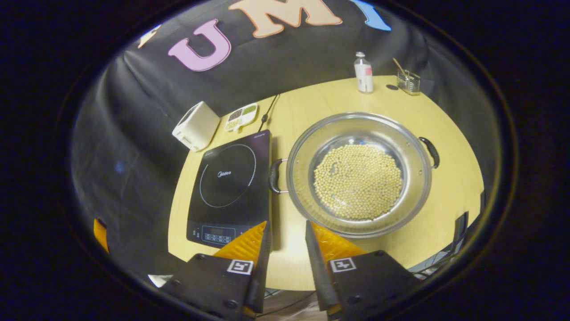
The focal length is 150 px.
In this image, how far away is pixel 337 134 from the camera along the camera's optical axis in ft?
1.024

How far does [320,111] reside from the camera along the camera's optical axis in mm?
442

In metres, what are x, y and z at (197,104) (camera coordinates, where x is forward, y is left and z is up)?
(0.549, 0.429, 0.335)

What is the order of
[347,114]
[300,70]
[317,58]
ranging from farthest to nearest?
[300,70]
[317,58]
[347,114]

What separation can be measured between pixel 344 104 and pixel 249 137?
0.336 meters

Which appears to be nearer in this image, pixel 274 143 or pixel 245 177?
pixel 245 177

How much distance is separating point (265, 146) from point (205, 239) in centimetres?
31.3

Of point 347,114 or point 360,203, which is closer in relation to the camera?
point 360,203

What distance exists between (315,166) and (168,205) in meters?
0.806

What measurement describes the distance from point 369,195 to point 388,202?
1.86 inches

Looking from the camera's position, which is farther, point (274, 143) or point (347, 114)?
point (274, 143)

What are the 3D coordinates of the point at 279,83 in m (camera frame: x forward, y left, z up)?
(0.546, 0.026, 0.411)

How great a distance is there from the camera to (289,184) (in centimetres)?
26.5

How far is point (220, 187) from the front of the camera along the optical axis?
333mm

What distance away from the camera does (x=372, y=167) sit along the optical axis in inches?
10.89

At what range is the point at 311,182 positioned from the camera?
1.024 feet

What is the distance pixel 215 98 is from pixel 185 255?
0.783 m

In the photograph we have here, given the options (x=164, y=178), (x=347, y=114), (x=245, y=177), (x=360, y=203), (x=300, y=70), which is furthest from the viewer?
(x=164, y=178)

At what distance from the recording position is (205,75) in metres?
0.451

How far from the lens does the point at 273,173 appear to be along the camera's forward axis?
1.014 feet

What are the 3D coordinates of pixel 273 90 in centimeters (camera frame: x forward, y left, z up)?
(58.1, 5.4, 38.8)

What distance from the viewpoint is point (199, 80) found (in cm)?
46.6

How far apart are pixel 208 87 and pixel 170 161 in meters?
0.524
